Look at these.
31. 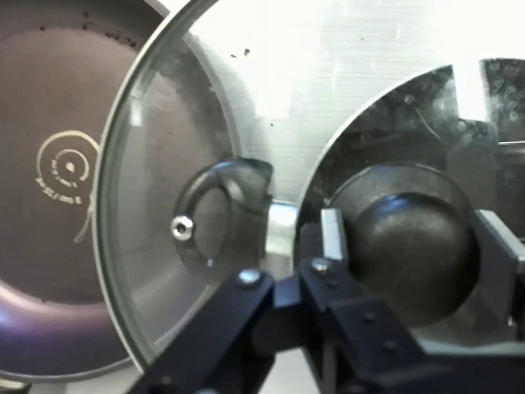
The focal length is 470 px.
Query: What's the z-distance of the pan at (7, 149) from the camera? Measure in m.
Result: 0.418 meters.
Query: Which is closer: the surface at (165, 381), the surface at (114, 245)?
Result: The surface at (165, 381).
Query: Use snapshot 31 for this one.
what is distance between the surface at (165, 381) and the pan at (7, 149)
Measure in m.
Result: 0.389 meters.
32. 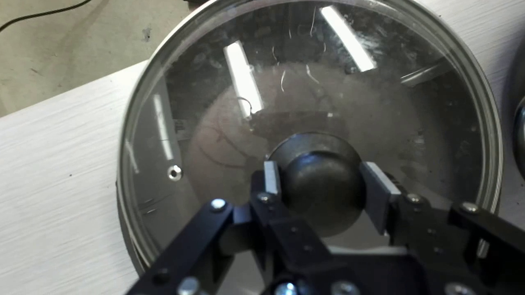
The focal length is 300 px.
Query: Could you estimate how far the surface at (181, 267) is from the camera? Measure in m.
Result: 0.087 meters.
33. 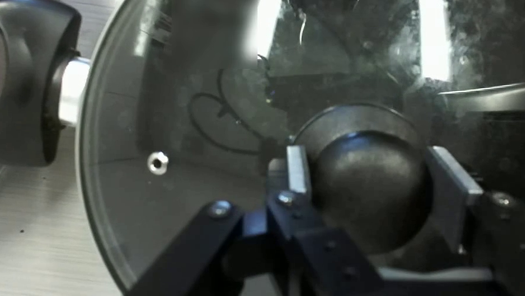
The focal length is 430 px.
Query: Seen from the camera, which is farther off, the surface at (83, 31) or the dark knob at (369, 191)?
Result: The surface at (83, 31).
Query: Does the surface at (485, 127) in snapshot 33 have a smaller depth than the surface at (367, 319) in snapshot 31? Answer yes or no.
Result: No.
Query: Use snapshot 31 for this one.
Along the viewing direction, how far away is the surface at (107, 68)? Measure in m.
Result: 0.394 meters.
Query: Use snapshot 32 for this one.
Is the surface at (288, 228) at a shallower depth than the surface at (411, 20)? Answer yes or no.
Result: Yes.
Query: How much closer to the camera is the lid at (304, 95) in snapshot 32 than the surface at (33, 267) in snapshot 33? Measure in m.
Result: 0.154 meters.
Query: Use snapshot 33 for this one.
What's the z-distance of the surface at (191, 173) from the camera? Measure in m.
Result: 0.186 meters.
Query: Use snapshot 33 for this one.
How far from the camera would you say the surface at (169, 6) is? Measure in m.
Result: 0.178 meters.
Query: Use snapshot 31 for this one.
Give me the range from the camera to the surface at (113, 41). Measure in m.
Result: 0.389 meters.
